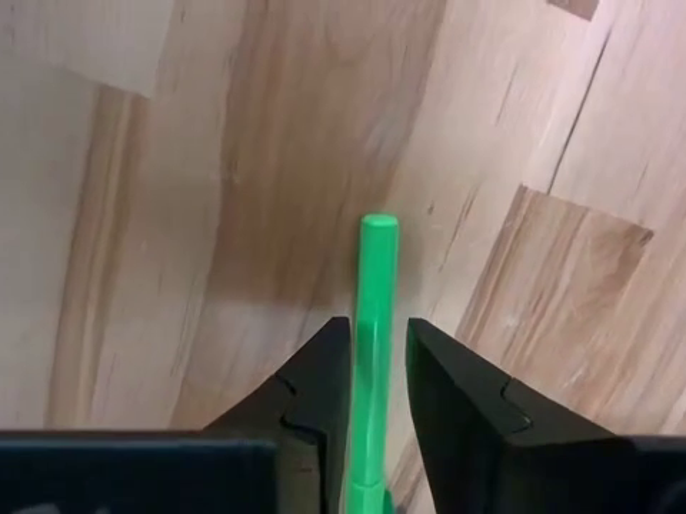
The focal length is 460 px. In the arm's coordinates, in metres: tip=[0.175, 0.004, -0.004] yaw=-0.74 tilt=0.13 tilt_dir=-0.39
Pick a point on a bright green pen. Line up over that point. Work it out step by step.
Bright green pen: pixel (376, 286)
Spot straight below the gripper: (379, 326)
Error right in the picture ≈ -0.001 m
Error up in the picture ≈ 0.010 m
Picture right, in the arm's axes = (cos(yaw), sin(yaw)) = (cos(-0.74), sin(-0.74)) = (0.738, -0.674)
Picture up, in the arm's axes = (-sin(yaw), cos(yaw)) = (0.674, 0.738)
Move = error right × picture right + error up × picture up = -0.001 × (0.738, -0.674) + 0.010 × (0.674, 0.738) = (0.006, 0.008) m
Goal = tip + move = (0.175, 0.004) + (0.006, 0.008) = (0.181, 0.012) m
Length of the move = √(0.006² + 0.008²) = 0.010 m
Lined up to begin with (within 0.02 m)? 0.010 < 0.02, so yes
